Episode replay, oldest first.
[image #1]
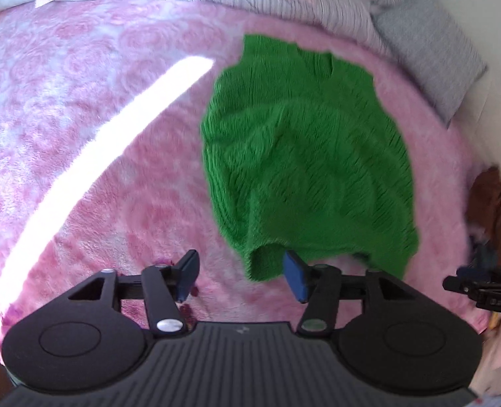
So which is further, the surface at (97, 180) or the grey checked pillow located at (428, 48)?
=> Comparing how far the surface at (97, 180) and the grey checked pillow located at (428, 48) are from the camera, the farther is the grey checked pillow located at (428, 48).
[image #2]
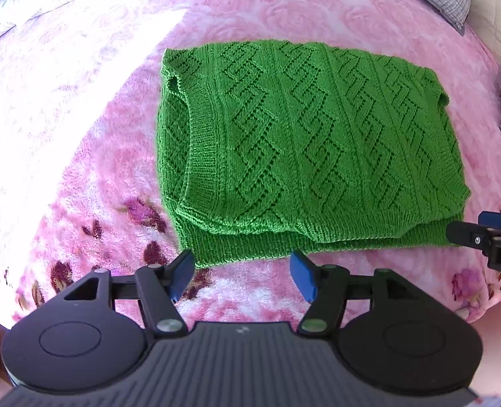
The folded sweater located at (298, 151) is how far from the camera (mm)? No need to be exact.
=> In this image, the depth of the folded sweater located at (298, 151) is roughly 227 millimetres.
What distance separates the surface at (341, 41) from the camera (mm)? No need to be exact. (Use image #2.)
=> The z-distance from the camera to the surface at (341, 41) is 305 millimetres.
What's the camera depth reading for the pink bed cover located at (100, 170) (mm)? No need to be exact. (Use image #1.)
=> Relative to the camera, the pink bed cover located at (100, 170) sits at a depth of 287 millimetres.
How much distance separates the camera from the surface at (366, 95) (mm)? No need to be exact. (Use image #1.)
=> The surface at (366, 95) lies at roughly 481 millimetres from the camera.
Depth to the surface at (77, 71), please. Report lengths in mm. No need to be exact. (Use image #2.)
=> Along the camera's viewing axis, the surface at (77, 71) is 301 millimetres out.
